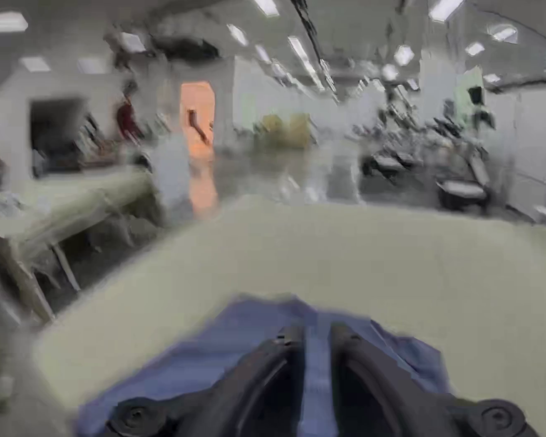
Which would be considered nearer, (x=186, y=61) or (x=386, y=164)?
(x=386, y=164)

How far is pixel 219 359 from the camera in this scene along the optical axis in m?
0.346

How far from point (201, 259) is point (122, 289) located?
24.9 centimetres

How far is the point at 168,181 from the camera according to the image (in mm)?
2451

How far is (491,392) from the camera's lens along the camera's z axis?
19.2cm

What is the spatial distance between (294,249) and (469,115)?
265.1cm

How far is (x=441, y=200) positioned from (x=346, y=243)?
90.54 inches

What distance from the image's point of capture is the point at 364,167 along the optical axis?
3622mm

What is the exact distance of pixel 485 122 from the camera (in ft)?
5.323

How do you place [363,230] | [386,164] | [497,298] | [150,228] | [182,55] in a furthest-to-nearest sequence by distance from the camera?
1. [182,55]
2. [386,164]
3. [150,228]
4. [363,230]
5. [497,298]

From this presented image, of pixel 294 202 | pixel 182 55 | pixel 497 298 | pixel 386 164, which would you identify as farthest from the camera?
pixel 182 55

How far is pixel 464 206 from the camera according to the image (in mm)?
2014

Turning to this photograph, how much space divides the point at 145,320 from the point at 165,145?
2.240 metres

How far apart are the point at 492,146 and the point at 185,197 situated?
4.668 metres

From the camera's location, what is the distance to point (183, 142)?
100.92 inches

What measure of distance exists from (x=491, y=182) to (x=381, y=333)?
4059 millimetres

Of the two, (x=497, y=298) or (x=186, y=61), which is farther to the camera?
(x=186, y=61)

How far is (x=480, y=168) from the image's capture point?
1.909 meters

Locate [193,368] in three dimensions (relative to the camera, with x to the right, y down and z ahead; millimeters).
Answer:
(-139, 239, 325)

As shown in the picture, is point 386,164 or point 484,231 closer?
point 484,231

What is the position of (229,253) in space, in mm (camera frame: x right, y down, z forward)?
(-135, 106, 717)

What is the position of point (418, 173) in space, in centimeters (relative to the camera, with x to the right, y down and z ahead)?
(291.4, -94.2, 410.1)

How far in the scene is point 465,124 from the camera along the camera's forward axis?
193.2 cm
